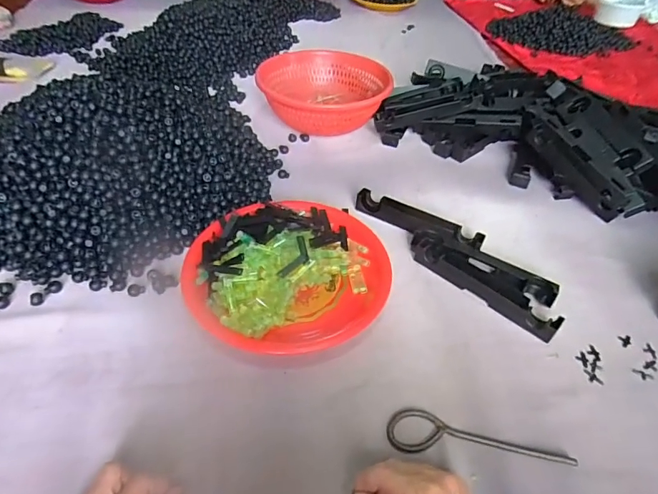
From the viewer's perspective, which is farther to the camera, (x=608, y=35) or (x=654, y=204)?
(x=608, y=35)

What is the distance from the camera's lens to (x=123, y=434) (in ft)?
1.38

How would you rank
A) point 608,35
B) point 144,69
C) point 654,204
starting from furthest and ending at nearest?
point 608,35 > point 144,69 > point 654,204

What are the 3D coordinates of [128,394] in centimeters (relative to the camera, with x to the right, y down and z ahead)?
(-20.9, 15.3, 45.2)

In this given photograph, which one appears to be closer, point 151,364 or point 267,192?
point 151,364

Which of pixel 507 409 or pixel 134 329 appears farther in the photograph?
pixel 134 329

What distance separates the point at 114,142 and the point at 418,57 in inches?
37.01

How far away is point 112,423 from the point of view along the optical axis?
16.78 inches

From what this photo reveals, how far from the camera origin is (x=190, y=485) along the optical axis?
1.255 ft

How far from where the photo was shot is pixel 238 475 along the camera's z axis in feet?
1.29

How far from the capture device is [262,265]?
55.6 centimetres

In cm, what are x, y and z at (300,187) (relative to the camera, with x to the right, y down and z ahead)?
(-4.7, -10.0, 72.8)

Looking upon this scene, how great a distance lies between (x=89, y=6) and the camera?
4.770 feet

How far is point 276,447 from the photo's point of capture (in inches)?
16.20

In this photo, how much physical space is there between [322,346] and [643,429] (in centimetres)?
34.2

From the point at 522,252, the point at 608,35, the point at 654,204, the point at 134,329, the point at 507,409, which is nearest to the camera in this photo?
the point at 507,409

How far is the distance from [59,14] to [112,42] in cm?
31.3

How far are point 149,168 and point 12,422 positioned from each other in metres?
0.35

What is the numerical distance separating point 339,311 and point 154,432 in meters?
0.23

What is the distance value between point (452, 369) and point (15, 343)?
493 millimetres

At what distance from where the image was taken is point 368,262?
0.59m

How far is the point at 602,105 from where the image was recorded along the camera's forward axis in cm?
78.5

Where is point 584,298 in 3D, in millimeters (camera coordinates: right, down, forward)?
(334, 67, 567)
